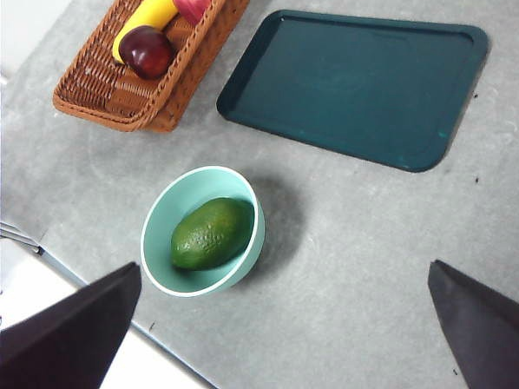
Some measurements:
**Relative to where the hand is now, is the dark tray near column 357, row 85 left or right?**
right

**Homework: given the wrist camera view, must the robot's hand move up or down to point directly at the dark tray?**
up

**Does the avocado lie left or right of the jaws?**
left

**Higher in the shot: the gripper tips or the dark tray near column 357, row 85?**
the dark tray near column 357, row 85

